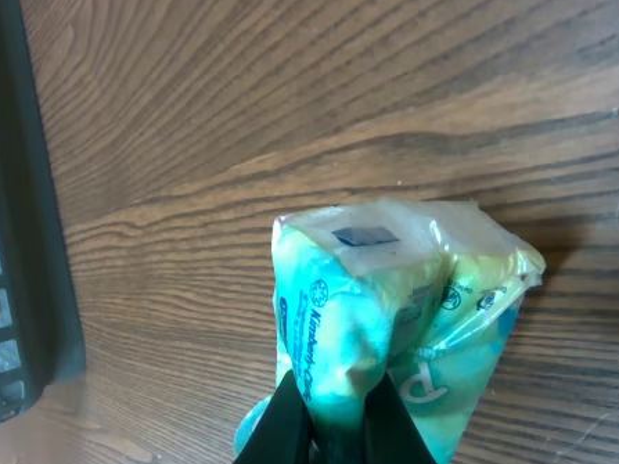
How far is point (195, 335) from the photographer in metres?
0.238

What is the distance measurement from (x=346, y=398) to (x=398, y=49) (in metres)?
0.100

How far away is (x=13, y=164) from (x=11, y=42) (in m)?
0.093

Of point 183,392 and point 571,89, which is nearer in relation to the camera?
point 571,89

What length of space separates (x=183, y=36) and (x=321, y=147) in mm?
97

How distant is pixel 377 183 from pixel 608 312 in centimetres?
7.2

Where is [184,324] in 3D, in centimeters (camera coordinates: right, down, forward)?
(-6.7, 5.0, 24.5)

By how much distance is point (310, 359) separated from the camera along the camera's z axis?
0.073m

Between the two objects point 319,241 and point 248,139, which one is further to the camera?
point 248,139

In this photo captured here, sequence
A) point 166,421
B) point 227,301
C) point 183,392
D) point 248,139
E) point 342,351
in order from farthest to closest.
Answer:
point 166,421 → point 183,392 → point 227,301 → point 248,139 → point 342,351

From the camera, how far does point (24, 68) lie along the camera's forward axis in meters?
0.349

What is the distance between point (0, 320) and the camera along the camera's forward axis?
1.048 ft

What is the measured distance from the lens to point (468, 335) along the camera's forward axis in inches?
3.65

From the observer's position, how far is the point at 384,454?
0.199ft

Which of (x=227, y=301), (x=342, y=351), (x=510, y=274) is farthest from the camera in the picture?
(x=227, y=301)

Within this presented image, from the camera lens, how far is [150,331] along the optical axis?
0.277 m

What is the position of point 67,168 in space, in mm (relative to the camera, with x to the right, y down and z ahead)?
(-174, -46, 332)

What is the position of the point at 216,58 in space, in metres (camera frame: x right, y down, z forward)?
(-0.038, -0.072, 0.190)

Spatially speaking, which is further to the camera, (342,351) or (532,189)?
(532,189)

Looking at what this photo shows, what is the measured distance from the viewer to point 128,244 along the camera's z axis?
10.96 inches

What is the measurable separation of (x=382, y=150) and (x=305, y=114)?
0.117 ft

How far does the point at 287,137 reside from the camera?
167 millimetres
